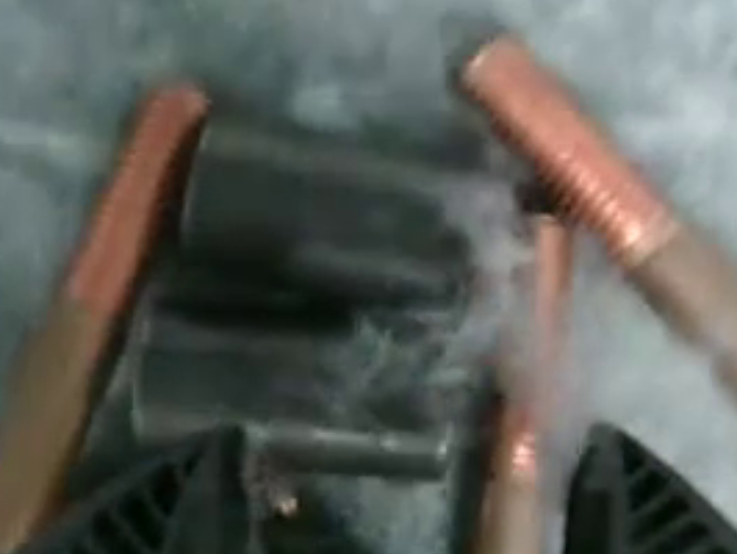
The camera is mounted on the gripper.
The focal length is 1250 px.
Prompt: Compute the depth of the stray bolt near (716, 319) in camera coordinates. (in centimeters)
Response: Approx. 13.4 cm

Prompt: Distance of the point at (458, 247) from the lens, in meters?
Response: Approx. 0.130 m

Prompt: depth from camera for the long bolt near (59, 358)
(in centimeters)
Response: Approx. 13.7 cm

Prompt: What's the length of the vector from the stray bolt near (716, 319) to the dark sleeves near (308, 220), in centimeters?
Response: Approx. 4.5 cm

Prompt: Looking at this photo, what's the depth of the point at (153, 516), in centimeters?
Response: Approx. 11.3 cm

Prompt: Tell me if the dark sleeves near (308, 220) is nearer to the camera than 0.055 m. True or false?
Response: False

